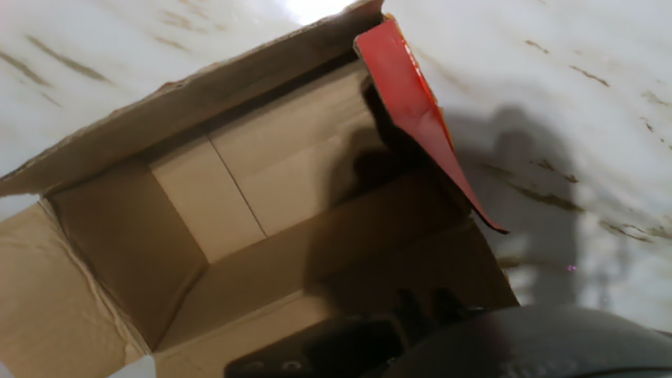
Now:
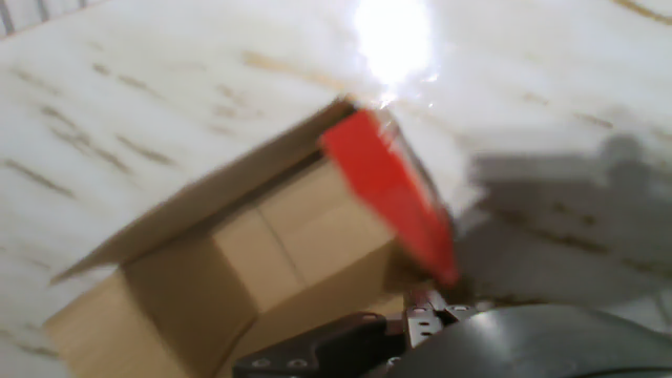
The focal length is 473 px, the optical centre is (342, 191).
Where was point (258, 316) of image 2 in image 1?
[208, 266]
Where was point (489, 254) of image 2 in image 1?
hidden
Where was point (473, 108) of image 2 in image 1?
[468, 47]
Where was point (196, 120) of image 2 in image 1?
[139, 26]
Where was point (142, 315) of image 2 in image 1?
[74, 259]
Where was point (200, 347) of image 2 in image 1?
[145, 300]
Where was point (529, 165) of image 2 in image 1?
[518, 115]
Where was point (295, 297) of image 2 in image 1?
[252, 247]
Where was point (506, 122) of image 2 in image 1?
[500, 66]
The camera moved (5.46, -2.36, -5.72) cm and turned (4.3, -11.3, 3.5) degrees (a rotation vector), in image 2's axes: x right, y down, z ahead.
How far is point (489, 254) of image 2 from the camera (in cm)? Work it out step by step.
In image 1: hidden, so can't triangulate
Depth ≈ 45.6 cm
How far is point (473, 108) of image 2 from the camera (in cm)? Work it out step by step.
In image 1: (468, 47)
Lens distortion: small
Corrected for the turn = (468, 47) rotated by (-4.3, 11.3, -3.5) degrees = (562, 65)
Disparity in x = 562 − 473 = 89 px
Pixels from centre = 562 − 342 = 220 px
Depth = (focal length × move right − pixels from centre × move ahead) / disparity = (473 × 5.46 − 220 × (-5.72)) / 89 = (2582.58 − (-1258.4)) / 89 = 3840.98 / 89 = 43.2 cm
